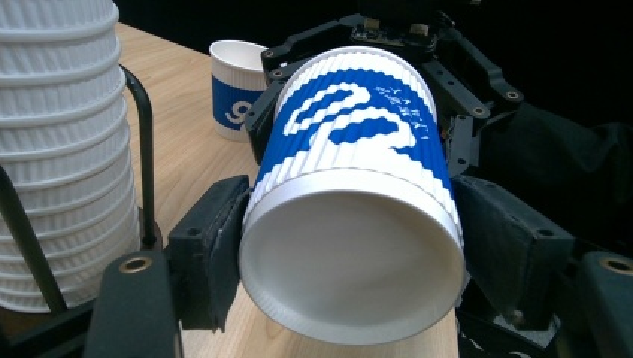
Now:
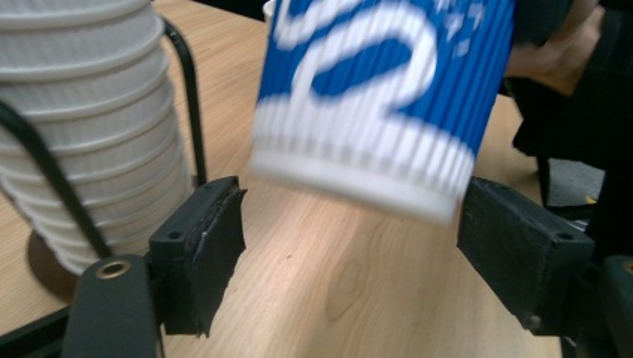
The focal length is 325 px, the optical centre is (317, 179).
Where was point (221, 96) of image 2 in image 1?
[162, 126]
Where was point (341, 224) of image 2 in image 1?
hidden
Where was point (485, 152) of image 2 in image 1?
hidden
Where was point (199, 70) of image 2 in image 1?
hidden
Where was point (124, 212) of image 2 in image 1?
[73, 243]
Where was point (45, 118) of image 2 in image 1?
[12, 159]
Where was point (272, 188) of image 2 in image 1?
hidden
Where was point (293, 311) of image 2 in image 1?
[234, 332]
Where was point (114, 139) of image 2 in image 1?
[74, 177]
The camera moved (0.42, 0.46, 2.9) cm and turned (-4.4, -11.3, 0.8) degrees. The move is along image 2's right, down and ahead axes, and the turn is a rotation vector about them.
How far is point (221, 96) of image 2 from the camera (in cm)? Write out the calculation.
Same point in image 1: (162, 126)
Lens distortion: small
Without the rotation = (162, 126) rotated by (4.4, 11.3, -0.8) degrees = (232, 106)
Parallax in x = 232 − 221 = 11 px
Pixels from centre = 232 − 317 = -85 px
Depth = (focal length × move right − pixels from centre × move ahead) ÷ parallax = (325 × 0.42 − (-85) × 2.9) ÷ 11 = (136.5 − (-246.5)) ÷ 11 = 383 ÷ 11 = 34.8 cm
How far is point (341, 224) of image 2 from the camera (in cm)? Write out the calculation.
Same point in image 1: hidden, so can't triangulate
Estimated depth ≈ 24.2 cm
